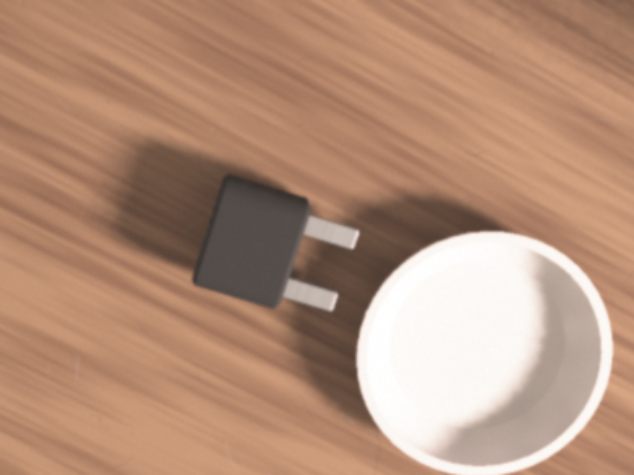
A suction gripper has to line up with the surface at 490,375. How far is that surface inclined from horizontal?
0 degrees
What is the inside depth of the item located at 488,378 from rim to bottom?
1.1 cm
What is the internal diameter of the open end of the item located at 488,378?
7.8 cm
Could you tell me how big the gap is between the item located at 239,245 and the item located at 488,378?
1.1 cm
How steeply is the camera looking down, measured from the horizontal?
76 degrees
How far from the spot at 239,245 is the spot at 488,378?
10.1 cm
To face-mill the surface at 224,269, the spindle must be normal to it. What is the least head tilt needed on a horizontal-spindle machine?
90 degrees
